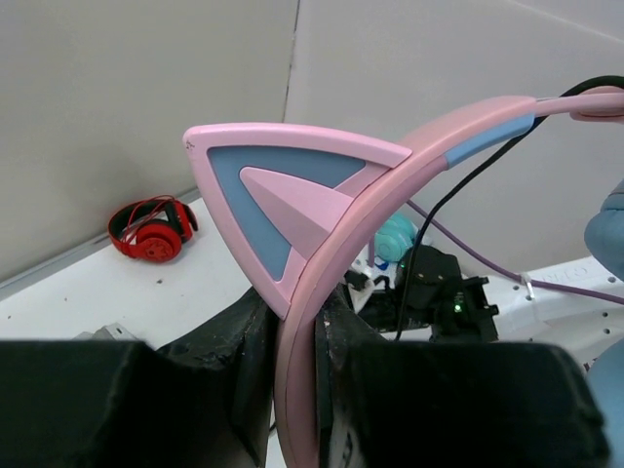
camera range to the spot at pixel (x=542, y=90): 66.0 centimetres
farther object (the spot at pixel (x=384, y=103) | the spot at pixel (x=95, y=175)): the spot at pixel (x=384, y=103)
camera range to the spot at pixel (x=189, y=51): 72.9 centimetres
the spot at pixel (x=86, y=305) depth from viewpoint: 68.8 centimetres
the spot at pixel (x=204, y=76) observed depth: 79.2 centimetres
